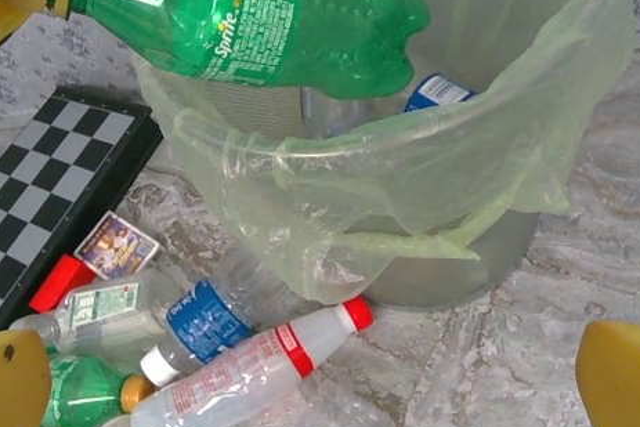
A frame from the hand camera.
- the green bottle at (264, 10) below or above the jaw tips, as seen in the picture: above
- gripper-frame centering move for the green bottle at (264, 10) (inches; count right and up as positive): (-0.6, 1.4)
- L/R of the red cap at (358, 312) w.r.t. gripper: right
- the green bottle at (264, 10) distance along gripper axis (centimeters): 12.4
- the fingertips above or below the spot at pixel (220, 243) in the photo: below
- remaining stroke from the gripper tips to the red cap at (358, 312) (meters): 0.275
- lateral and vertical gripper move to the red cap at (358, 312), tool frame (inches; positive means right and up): (1.7, -9.5)
